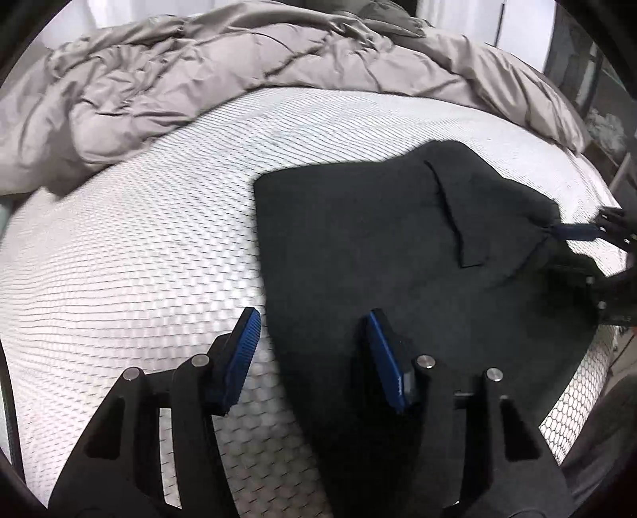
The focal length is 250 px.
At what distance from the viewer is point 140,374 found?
6.6 cm

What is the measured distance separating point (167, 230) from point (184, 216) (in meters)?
0.023

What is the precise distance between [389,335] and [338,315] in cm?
4.4

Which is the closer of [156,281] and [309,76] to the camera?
[156,281]

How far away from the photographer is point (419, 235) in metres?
0.169

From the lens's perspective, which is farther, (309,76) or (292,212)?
(309,76)

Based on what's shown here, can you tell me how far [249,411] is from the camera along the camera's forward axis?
0.400 feet

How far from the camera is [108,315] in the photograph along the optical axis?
157 millimetres

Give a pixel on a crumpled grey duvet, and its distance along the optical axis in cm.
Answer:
[199, 72], 35.7 cm

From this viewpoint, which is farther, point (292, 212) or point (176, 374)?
point (292, 212)

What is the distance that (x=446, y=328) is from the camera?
13.1 centimetres

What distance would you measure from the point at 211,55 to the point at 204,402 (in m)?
0.582

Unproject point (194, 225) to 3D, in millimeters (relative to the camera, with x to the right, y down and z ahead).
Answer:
(-111, -28, 216)

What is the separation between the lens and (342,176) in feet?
0.657

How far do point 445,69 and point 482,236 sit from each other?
583mm

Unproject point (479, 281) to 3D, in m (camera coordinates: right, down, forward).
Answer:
(0.122, 0.020, 0.149)

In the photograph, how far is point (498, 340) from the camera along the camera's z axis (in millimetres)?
122

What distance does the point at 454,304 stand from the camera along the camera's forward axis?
14.0 centimetres
